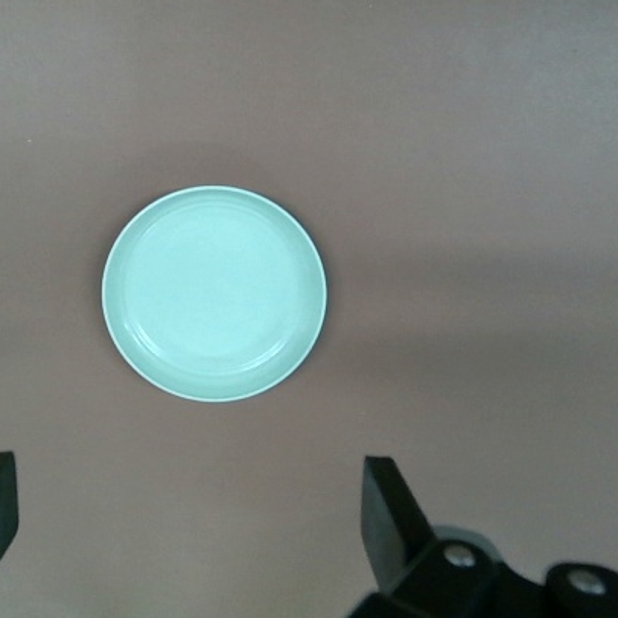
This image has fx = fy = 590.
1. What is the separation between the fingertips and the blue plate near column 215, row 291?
That's about 37.7 cm.
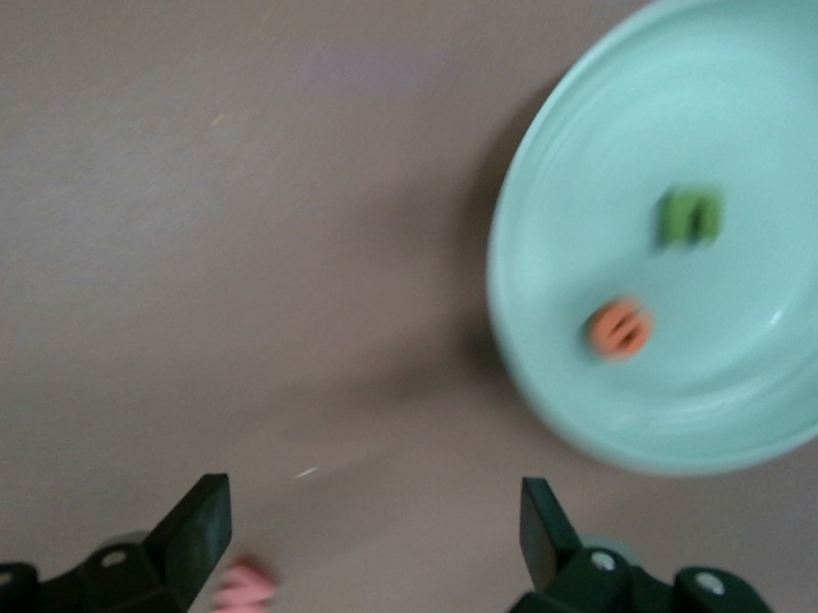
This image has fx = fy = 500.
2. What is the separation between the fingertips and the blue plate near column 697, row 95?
That's about 19.6 cm.
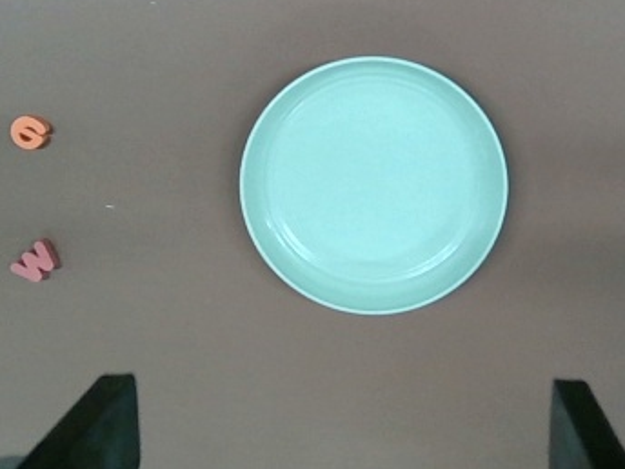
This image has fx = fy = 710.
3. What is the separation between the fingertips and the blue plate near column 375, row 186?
That's about 37.8 cm.
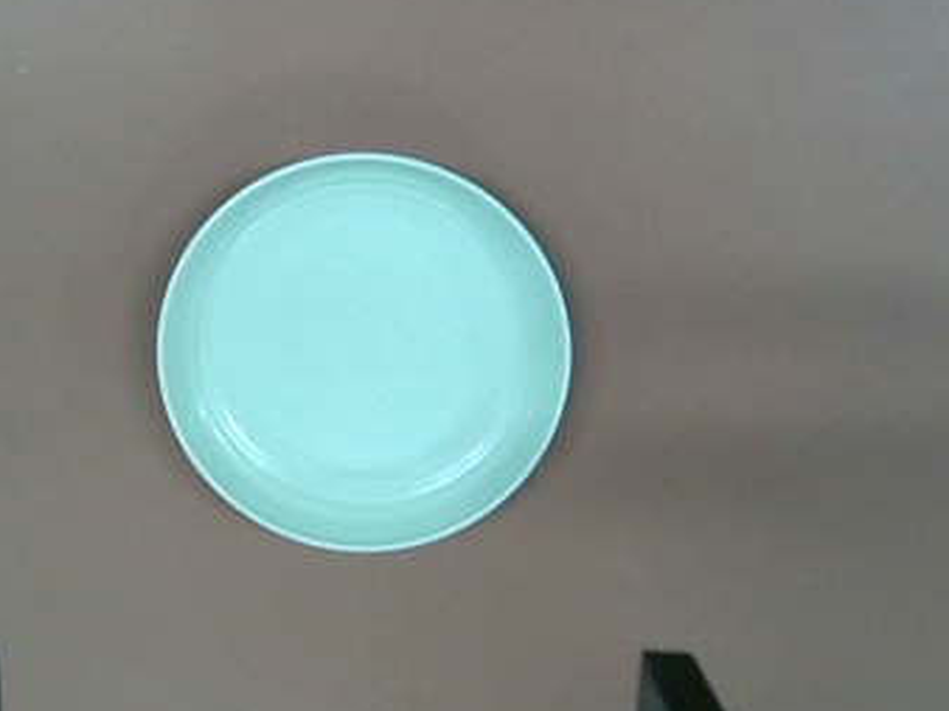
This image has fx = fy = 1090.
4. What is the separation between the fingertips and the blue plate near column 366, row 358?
That's about 37.8 cm.
